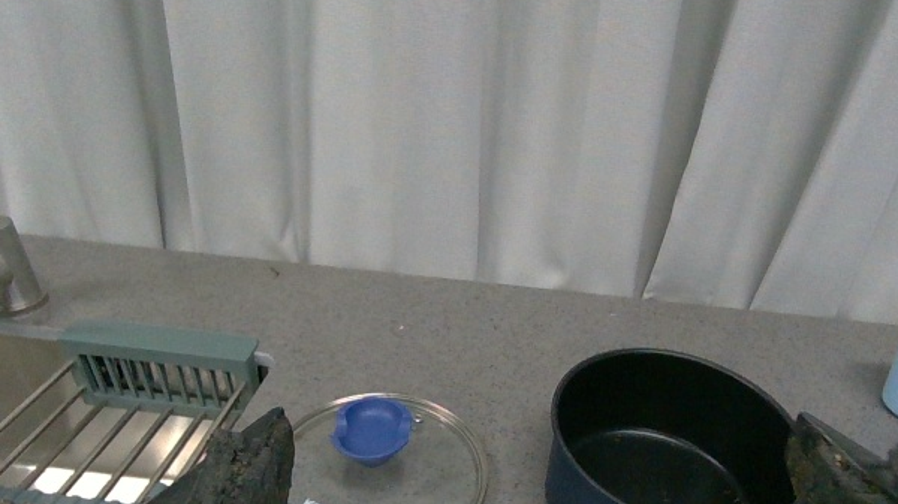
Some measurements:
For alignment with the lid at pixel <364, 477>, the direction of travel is left.
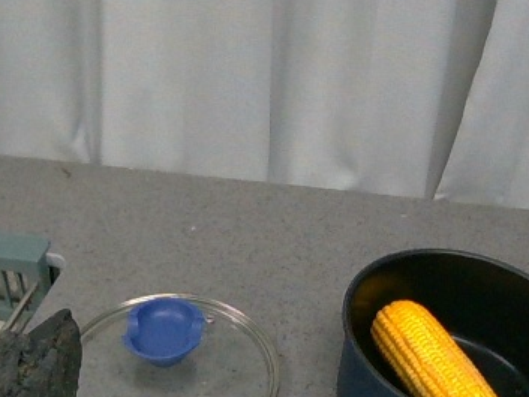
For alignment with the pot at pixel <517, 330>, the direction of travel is right.
